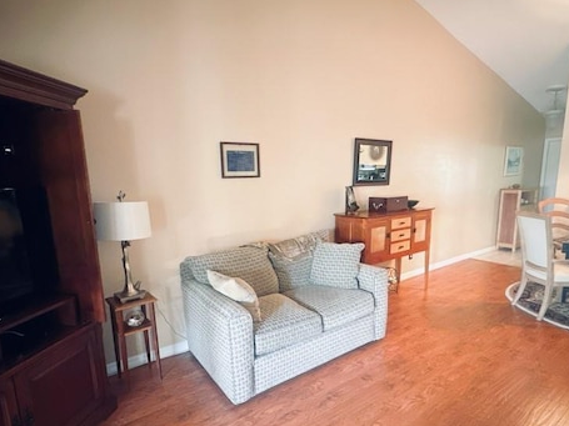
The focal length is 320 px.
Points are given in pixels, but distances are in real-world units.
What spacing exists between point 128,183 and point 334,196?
206 centimetres

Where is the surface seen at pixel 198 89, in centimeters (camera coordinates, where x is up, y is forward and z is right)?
(92, 248, -66)

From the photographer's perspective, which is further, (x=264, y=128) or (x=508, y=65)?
(x=508, y=65)

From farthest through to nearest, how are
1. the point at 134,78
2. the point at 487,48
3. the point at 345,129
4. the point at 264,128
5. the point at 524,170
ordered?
the point at 524,170 > the point at 487,48 > the point at 345,129 > the point at 264,128 > the point at 134,78

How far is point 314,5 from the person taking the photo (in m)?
3.09

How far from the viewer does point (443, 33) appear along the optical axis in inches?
169

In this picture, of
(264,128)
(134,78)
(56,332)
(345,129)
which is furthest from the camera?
(345,129)

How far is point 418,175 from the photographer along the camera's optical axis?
430cm

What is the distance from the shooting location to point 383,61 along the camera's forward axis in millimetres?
3712

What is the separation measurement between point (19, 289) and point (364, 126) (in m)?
3.32

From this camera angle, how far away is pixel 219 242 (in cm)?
268

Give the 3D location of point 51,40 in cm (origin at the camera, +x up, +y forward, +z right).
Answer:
(101, 193, -138)

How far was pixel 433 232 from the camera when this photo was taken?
4630 millimetres

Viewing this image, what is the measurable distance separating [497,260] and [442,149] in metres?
2.09

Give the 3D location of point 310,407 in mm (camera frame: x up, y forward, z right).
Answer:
(-1186, 1844, 157)

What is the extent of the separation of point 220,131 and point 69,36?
1.09 m

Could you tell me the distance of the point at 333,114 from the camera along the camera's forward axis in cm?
335

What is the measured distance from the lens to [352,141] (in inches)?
140

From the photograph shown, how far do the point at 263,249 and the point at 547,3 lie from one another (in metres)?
4.11

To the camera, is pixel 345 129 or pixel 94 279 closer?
pixel 94 279

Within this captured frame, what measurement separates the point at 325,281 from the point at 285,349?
33.0 inches

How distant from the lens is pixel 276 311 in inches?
84.3

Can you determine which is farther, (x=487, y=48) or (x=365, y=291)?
(x=487, y=48)
